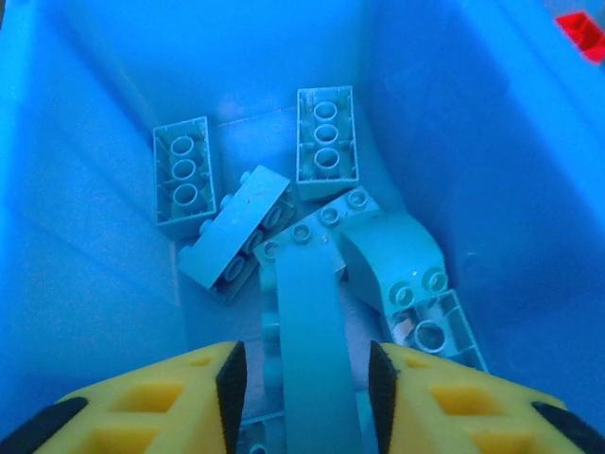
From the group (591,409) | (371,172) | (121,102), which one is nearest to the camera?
(591,409)

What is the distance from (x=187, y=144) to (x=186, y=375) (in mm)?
161

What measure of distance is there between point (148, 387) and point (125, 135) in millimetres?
136

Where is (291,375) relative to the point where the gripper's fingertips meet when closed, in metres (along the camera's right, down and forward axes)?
(-0.005, 0.012, 0.021)

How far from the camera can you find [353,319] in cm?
17.2

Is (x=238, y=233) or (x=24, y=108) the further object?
(x=238, y=233)

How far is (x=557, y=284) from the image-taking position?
3.67 inches

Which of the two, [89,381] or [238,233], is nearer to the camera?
[89,381]

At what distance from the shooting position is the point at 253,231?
0.173m

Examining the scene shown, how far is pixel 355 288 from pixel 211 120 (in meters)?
0.136

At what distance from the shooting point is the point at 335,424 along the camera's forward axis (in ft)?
0.343

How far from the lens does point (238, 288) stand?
182 mm

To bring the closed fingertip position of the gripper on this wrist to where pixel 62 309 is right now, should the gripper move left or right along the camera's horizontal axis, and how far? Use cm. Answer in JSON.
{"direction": "left", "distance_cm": 6.7}

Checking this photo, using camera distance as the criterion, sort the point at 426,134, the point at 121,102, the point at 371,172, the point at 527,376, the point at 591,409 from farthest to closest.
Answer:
the point at 371,172
the point at 121,102
the point at 426,134
the point at 527,376
the point at 591,409

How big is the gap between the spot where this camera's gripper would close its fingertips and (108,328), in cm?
6.9

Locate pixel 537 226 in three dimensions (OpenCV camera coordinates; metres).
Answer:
(0.062, 0.000, 0.096)

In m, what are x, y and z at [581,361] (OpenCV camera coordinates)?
(0.070, 0.034, 0.091)

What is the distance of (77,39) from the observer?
0.488 ft

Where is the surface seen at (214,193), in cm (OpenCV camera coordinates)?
(-4.5, -1.7, 18.7)

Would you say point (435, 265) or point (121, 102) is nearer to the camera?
point (435, 265)

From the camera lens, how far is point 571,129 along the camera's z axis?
85 millimetres

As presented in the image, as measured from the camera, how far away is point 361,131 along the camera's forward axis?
0.223 m

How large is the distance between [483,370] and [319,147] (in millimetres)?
129

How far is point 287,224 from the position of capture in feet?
0.642

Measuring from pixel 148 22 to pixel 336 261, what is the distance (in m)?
0.138

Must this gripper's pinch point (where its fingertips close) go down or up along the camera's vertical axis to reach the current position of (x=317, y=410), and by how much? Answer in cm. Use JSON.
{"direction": "down", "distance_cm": 2.0}
